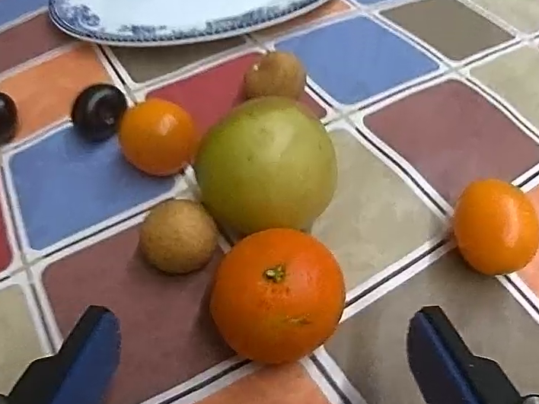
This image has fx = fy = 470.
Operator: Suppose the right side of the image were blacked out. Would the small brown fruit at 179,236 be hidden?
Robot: no
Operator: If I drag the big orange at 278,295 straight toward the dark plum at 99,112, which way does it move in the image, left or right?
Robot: left
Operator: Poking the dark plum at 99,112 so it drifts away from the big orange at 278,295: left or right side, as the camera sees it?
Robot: right
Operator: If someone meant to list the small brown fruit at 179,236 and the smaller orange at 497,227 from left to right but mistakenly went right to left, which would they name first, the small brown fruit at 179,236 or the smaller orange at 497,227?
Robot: the smaller orange
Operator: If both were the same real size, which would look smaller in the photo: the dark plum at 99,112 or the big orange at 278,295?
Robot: the dark plum
